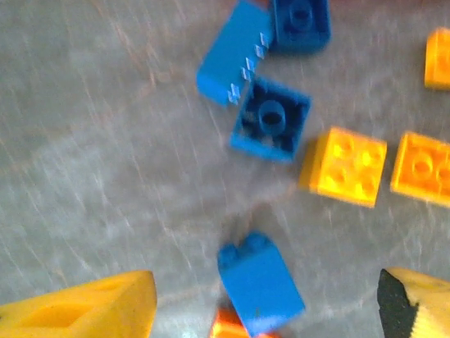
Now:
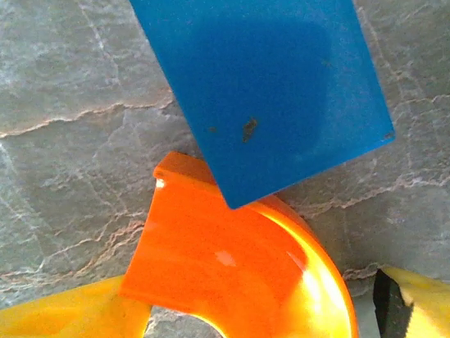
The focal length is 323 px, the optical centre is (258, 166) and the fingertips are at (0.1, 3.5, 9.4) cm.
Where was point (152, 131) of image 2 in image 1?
[210, 298]
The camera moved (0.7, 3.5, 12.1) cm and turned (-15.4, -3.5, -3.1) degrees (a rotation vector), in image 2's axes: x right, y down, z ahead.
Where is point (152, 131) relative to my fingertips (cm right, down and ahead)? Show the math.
Same point in image 1: (210, 298)
Lens distortion: small
Without the rotation = (210, 298) rotated by (15.4, 3.5, 3.1) degrees = (228, 202)
Disparity in x = 228 − 152 = 76 px
Pixels from centre = 228 − 258 = -30 px
Depth = (focal length × move right − pixels from centre × move ahead) / disparity = (323 × 0.7 − (-30) × 12.1) / 76 = (226.1 − (-363)) / 76 = 589.1 / 76 = 7.8 cm
Right of the camera = (x − centre x) × depth / focal length = (152 − 258) × 7.8 / 323 = -2.6 cm
Down from the camera = (y − centre y) × depth / focal length = (131 − 166) × 7.8 / 323 = -0.8 cm
From the fingertips = (right, down, depth) − fingertips = (-2.6, -0.8, 7.8) − (0.1, 3.5, 9.4) = (-2.7, -4.3, -1.6) cm
Would the fingertips close on that exact spot? no
